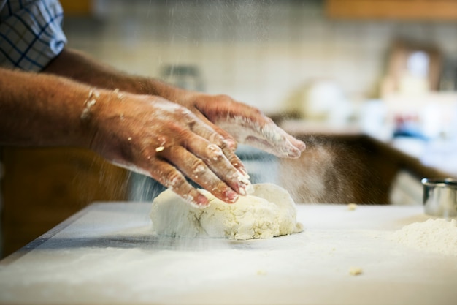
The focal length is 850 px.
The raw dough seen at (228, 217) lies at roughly 0.961 meters from the camera.
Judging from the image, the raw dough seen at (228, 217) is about 0.165 meters long.
